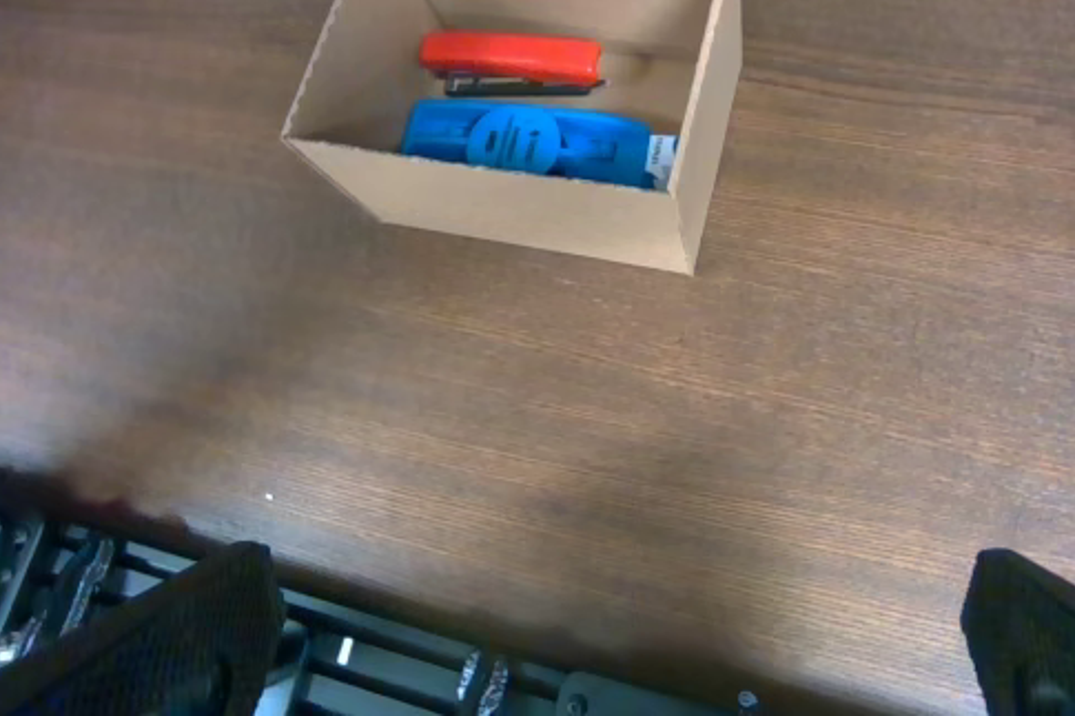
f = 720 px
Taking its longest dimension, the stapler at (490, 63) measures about 10.1 cm.
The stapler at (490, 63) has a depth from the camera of 40.4 cm.
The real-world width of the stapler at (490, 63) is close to 3.5 cm.
